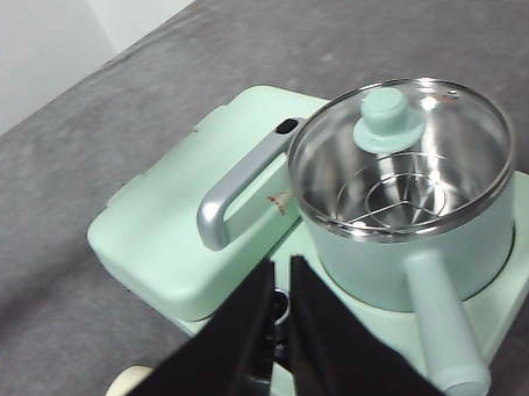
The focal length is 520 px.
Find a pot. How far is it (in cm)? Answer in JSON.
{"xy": [401, 165], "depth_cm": 40.0}
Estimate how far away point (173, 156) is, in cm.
54.2
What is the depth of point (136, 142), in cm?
74.8
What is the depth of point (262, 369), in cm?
9.7
